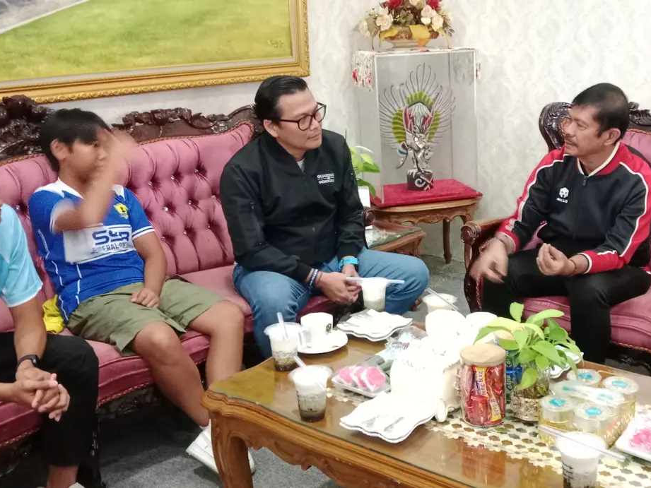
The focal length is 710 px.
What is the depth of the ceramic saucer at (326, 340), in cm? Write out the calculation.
Endpoints: (301, 353), (344, 332)
Physical span: about 12.9 cm
Span in pixels = sqrt((344 - 301)^2 + (353 - 332)^2) = 48 px
Depth = focal length * physical span / span in pixels = 710 * 12.9 / 48 = 190.8 cm
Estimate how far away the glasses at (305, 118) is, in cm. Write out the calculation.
Endpoints: (280, 121), (323, 103)
Physical span: about 15.4 cm
Span in pixels = sqrt((323 - 280)^2 + (121 - 103)^2) = 47 px
Depth = focal length * physical span / span in pixels = 710 * 15.4 / 47 = 232.6 cm
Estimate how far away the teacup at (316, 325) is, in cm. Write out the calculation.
Endpoints: (300, 322), (332, 322)
Physical span: about 8.8 cm
Span in pixels = 332 - 300 = 32 px
Depth = focal length * physical span / span in pixels = 710 * 8.8 / 32 = 195.3 cm
